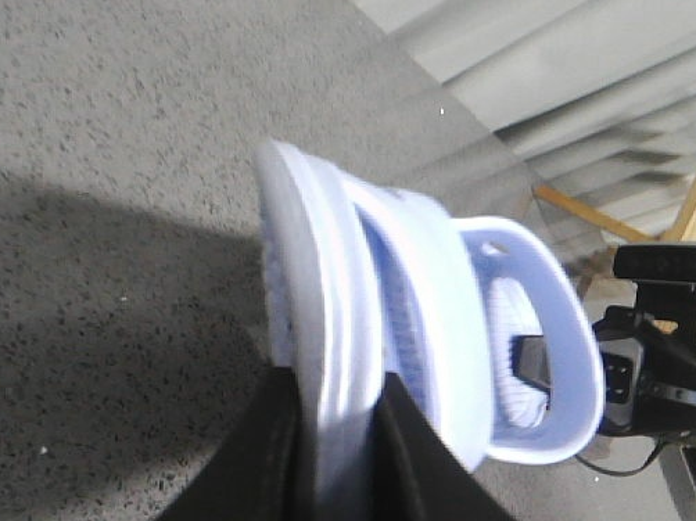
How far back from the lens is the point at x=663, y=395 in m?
0.378 metres
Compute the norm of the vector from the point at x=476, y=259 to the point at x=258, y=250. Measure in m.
0.113 metres
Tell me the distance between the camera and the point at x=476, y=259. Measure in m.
0.309 metres
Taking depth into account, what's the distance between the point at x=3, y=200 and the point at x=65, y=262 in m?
0.030 metres
